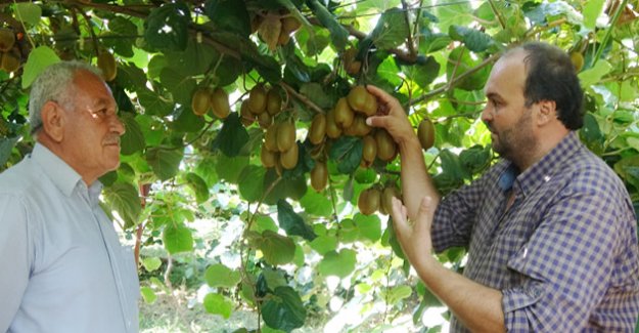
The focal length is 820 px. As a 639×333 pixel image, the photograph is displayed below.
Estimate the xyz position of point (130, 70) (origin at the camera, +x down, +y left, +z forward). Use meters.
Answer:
(-0.26, 0.52, 2.26)

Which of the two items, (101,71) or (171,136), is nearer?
(101,71)

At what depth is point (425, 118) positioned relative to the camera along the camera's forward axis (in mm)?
2098

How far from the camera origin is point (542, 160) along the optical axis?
1.76 meters

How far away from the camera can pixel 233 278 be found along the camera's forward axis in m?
2.40

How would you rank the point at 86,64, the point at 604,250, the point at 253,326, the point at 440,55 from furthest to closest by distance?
1. the point at 253,326
2. the point at 440,55
3. the point at 86,64
4. the point at 604,250

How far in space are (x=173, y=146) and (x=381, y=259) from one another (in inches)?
40.7

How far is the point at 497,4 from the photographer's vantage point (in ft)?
6.64

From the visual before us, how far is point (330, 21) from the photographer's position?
1669mm

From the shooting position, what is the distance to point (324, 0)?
5.91 ft

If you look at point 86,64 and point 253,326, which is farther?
point 253,326

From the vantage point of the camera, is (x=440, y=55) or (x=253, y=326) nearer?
(x=440, y=55)

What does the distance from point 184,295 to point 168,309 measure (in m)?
0.16

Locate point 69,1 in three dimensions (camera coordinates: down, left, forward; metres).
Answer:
(-0.38, 0.57, 1.88)

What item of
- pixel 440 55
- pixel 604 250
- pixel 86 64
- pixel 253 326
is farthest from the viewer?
pixel 253 326

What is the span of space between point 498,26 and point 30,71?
1194 mm

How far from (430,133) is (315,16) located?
0.44 m

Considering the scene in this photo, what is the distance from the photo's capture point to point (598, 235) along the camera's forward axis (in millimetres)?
1558

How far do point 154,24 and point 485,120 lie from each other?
0.75m

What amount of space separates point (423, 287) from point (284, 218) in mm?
575

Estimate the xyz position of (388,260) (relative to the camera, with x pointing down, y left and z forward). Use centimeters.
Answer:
(35, -26, 308)

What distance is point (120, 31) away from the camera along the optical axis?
2.14 meters

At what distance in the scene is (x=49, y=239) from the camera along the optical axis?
156 centimetres
